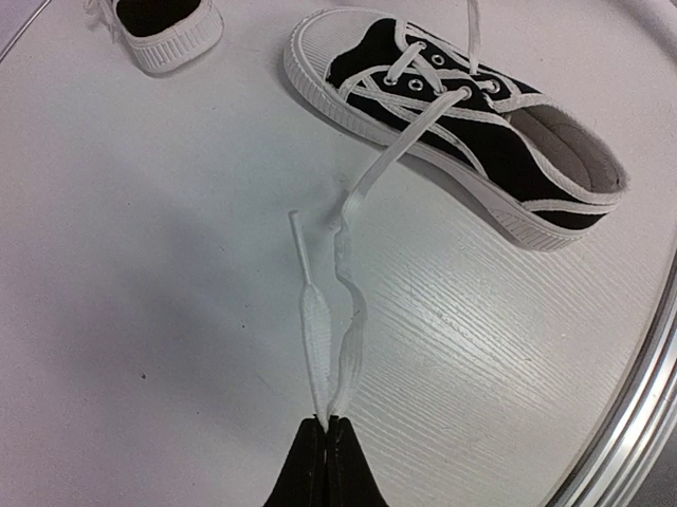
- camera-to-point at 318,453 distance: 3.0 in.
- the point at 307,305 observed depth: 9.1 in.
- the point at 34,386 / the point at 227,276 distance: 8.2 in.
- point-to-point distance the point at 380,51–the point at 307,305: 6.8 in.
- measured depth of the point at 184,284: 9.1 in.
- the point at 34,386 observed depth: 8.6 in.
